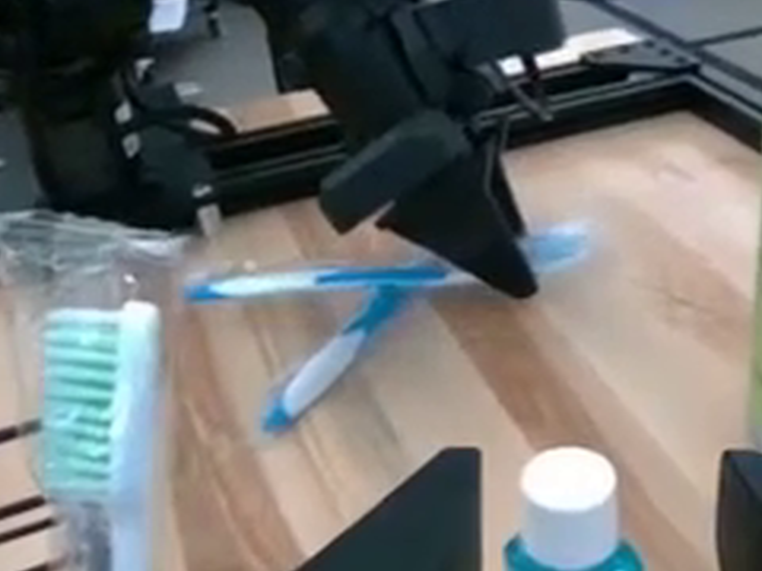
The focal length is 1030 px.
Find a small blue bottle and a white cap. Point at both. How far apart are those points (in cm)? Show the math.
Small blue bottle: pixel (576, 566), depth ~ 24.7 cm
White cap: pixel (569, 474), depth ~ 24.6 cm
Offset across the image ~ 2.2 cm
Depth offset = 24.7 - 24.6 = 0.1 cm
Distance = sqrt(offset across the image**2 + depth offset**2) = sqrt(2.2**2 + 0.1**2) = 2.2 cm
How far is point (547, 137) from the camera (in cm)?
64.6
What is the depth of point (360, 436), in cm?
40.8
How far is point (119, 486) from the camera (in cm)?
14.9
